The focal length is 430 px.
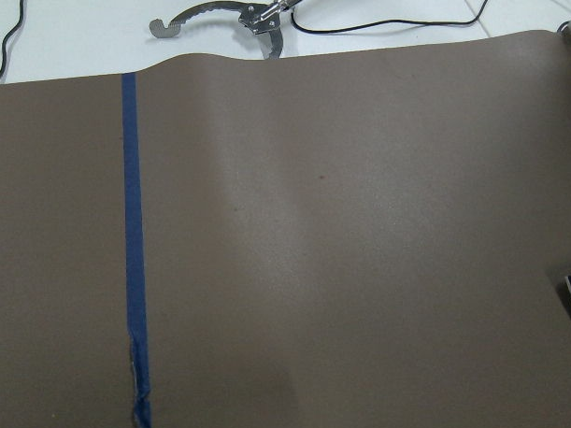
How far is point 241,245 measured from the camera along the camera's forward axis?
0.851 feet

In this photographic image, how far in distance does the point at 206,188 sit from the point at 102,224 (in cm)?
6.7

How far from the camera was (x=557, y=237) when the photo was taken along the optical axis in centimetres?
27.4

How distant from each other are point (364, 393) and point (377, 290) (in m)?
0.057

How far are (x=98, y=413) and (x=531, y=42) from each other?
1.361 feet

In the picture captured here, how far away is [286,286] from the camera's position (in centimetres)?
24.8

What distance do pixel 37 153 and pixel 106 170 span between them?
4.9 centimetres

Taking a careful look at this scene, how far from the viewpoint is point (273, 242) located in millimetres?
261

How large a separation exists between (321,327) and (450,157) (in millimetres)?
153

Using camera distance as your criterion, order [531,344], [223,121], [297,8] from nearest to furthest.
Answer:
1. [531,344]
2. [223,121]
3. [297,8]

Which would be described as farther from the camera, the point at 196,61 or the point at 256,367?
the point at 196,61

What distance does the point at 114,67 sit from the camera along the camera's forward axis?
0.476 m

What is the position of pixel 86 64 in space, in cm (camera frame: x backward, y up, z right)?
(-47.7, 16.5, -21.8)

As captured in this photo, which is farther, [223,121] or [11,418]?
[223,121]

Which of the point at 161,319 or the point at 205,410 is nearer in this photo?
the point at 205,410

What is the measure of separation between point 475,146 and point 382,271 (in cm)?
12.4

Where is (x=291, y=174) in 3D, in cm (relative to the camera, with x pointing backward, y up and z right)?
(-28.8, 2.6, 0.4)

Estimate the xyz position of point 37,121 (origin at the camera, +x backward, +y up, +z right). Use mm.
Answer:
(-301, 64, -172)

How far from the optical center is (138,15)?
1.715ft

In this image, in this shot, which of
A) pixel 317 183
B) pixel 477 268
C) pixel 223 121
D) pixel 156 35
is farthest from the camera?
pixel 156 35

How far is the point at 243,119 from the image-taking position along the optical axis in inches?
12.22

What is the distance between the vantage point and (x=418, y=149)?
0.304 meters

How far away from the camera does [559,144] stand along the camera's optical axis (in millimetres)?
314
